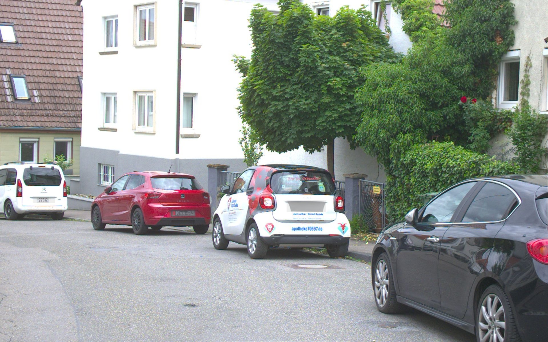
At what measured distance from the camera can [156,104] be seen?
32387mm

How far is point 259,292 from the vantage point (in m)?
11.4

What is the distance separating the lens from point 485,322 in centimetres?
744

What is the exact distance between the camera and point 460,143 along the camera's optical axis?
16977 millimetres

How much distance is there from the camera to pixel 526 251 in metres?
7.13

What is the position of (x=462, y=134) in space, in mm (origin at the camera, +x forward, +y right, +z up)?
(18439, 3596, 622)

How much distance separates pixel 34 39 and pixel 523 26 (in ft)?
98.2

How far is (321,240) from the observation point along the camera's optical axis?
1577 cm

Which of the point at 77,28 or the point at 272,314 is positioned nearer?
the point at 272,314

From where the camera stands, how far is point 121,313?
9778 mm

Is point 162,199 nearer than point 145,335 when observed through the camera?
No

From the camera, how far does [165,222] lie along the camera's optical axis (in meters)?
21.5

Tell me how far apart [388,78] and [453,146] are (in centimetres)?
227

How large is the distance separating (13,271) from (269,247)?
13.0 ft

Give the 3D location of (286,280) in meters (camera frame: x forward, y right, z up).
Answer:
(12.68, 0.18, -1.45)

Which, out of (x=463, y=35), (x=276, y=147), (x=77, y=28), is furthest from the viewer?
(x=77, y=28)

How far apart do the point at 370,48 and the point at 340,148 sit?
107 inches

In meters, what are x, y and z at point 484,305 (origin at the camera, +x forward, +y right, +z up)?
(7.62, 1.65, -1.07)

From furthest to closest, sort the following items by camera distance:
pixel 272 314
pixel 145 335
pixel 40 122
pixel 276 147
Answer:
pixel 40 122 → pixel 276 147 → pixel 272 314 → pixel 145 335

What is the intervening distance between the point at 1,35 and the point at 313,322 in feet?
118

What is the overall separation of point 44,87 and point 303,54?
23405 mm

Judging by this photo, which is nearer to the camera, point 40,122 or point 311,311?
point 311,311

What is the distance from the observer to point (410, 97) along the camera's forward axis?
1772 cm
